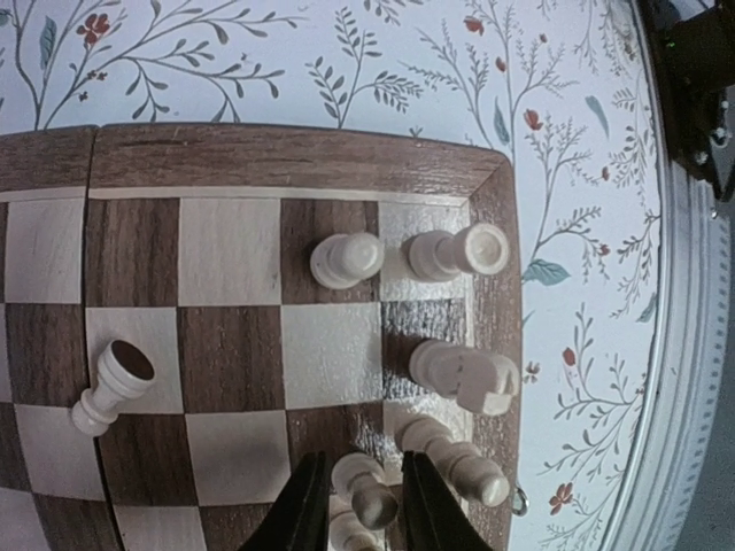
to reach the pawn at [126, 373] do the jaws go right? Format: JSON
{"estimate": false}

